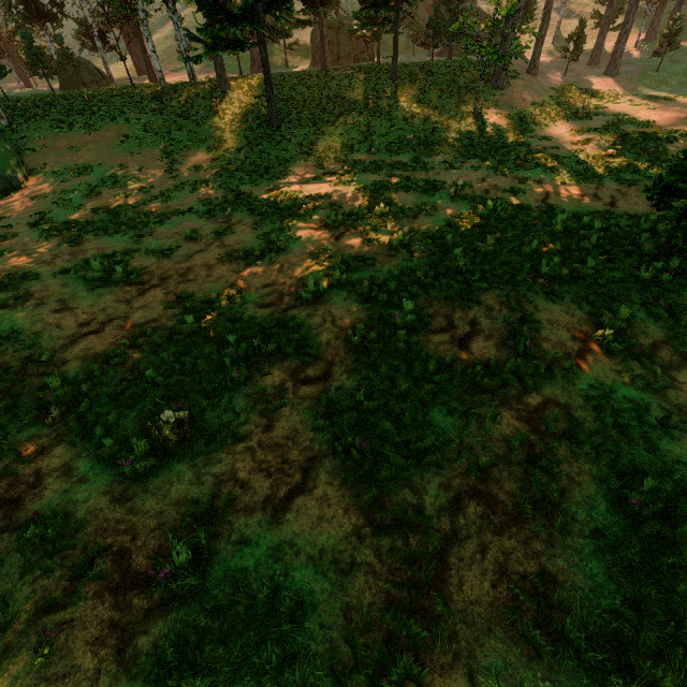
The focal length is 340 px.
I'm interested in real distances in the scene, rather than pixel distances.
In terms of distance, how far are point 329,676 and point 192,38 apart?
25.1 meters

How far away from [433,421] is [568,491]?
2.01 metres

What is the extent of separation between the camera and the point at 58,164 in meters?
17.5

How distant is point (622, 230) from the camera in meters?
10.4

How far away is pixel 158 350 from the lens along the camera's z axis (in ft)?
25.0

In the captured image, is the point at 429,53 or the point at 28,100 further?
the point at 429,53

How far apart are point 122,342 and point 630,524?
966 centimetres

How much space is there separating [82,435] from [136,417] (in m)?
0.85

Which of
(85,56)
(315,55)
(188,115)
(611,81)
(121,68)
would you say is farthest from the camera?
(85,56)

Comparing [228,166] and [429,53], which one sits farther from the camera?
[429,53]

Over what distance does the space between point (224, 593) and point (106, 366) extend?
5.51 meters

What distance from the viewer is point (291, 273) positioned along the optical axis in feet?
32.0

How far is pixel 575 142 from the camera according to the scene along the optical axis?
17344 mm

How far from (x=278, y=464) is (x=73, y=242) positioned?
12082mm

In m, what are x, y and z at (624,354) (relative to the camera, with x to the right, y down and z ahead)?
(5.32, 0.21, 6.51)

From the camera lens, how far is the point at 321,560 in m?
4.22

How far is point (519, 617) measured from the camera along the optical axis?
3.67 m

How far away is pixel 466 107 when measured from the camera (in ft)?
75.4

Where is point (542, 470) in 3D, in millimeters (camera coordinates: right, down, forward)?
(2867, 1831, 4945)

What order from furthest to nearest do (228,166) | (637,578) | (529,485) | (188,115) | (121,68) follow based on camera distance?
(121,68)
(188,115)
(228,166)
(529,485)
(637,578)

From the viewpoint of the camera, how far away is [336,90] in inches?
957

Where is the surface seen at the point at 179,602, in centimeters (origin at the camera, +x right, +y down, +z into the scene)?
(-188, 298, 395)

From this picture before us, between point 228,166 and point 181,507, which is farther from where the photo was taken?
point 228,166
